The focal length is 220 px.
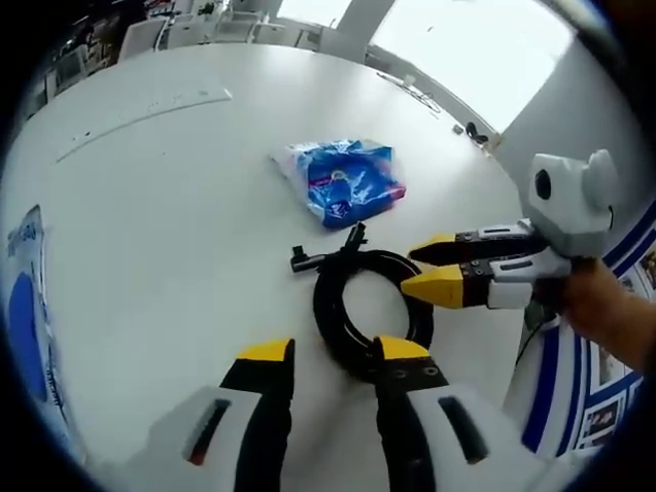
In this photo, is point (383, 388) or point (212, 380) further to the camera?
point (212, 380)

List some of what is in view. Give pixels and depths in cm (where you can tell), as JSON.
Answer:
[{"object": "blue pack", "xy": [344, 181], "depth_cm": 19.8}, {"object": "black cable", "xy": [372, 308]}, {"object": "white worktop", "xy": [153, 236], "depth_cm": 12.0}]

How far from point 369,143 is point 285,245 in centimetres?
18.8

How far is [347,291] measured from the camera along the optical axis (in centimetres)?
15.9

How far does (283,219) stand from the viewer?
0.560 feet

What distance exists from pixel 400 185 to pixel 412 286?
13.8 cm

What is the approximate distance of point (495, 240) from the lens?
138 mm

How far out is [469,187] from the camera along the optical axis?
40.4 centimetres

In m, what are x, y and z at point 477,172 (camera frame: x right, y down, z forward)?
(0.469, -0.232, 0.536)

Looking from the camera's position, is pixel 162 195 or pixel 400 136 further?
pixel 400 136

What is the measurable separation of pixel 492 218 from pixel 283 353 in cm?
49.9

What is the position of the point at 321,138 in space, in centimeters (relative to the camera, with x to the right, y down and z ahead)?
(-0.9, -14.0, 25.8)

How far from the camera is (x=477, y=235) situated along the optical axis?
0.152m

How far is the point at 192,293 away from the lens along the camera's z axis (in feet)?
0.379

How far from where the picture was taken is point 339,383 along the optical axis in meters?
0.121

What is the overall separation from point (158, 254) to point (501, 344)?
37.6 cm

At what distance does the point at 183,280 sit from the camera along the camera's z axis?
0.117 meters

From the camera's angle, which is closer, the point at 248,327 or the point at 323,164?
the point at 248,327
